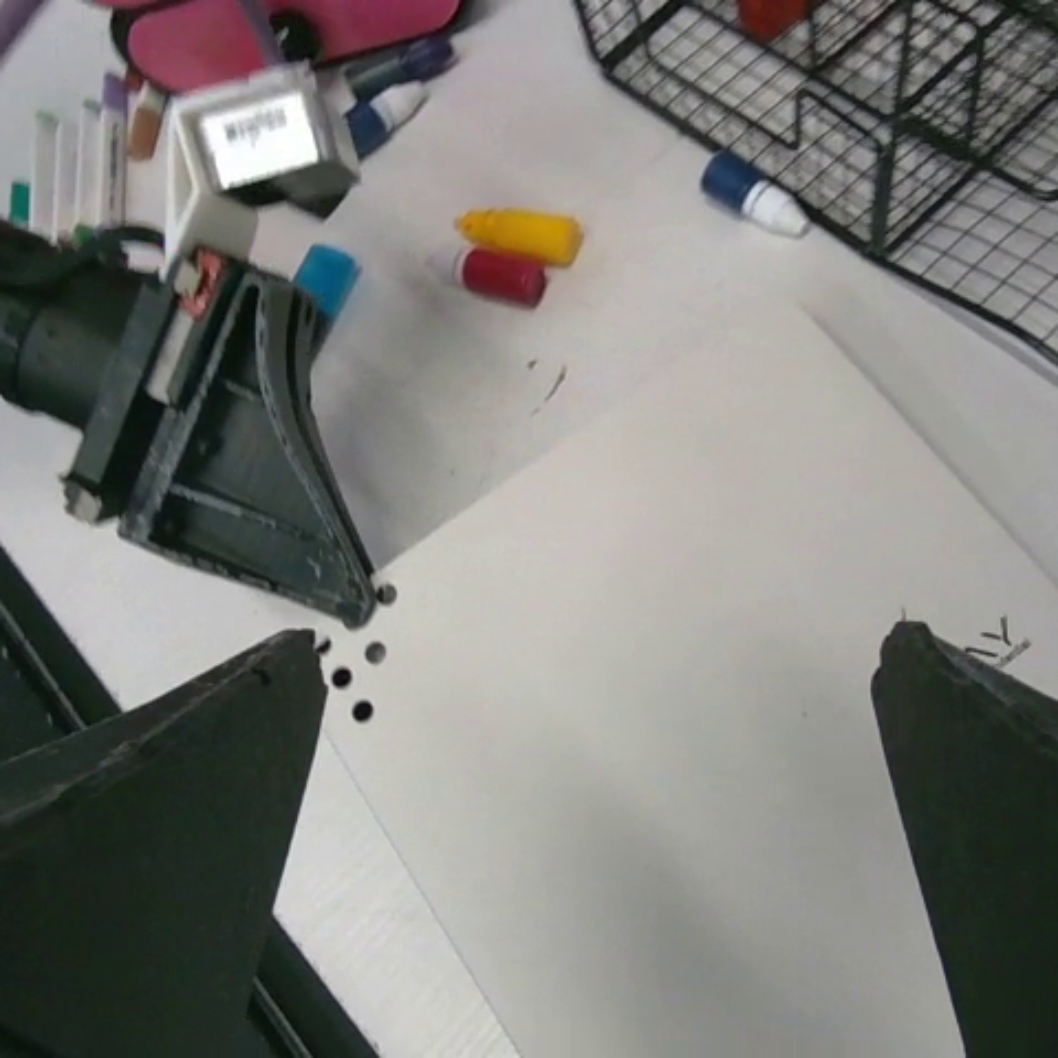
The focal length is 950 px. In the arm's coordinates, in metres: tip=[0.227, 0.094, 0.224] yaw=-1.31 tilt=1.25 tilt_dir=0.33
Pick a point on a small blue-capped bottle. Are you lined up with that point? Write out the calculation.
Small blue-capped bottle: pixel (737, 186)
Going straight down, the gripper lands at: (721, 786)
Error right in the picture ~ 0.018 m
Error up in the picture ~ 0.259 m
Picture right, in the arm's axes = (cos(yaw), sin(yaw)) = (cos(-1.31), sin(-1.31)) = (0.258, -0.966)
Picture up, in the arm's axes = (-sin(yaw), cos(yaw)) = (0.966, 0.258)
Move = error right * picture right + error up * picture up = 0.018 * (0.258, -0.966) + 0.259 * (0.966, 0.258) = (0.255, 0.049) m
Goal = tip + move = (0.227, 0.094) + (0.255, 0.049) = (0.482, 0.143) m
Distance to move = sqrt(0.255**2 + 0.049**2) = 0.260 m
Lined up (within 0.02 m)? 0.260 >= 0.02, so no
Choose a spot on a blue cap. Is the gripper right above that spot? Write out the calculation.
Blue cap: pixel (327, 263)
Going straight down, the gripper lands at: (721, 786)
Error right in the picture ~ -0.180 m
Error up in the picture ~ 0.253 m
Picture right, in the arm's axes = (cos(yaw), sin(yaw)) = (cos(-1.31), sin(-1.31)) = (0.258, -0.966)
Picture up, in the arm's axes = (-sin(yaw), cos(yaw)) = (0.966, 0.258)
Move = error right * picture right + error up * picture up = -0.180 * (0.258, -0.966) + 0.253 * (0.966, 0.258) = (0.198, 0.239) m
Goal = tip + move = (0.227, 0.094) + (0.198, 0.239) = (0.425, 0.333) m
Distance to move = sqrt(0.198**2 + 0.239**2) = 0.310 m
Lined up (within 0.02 m)? 0.310 >= 0.02, so no
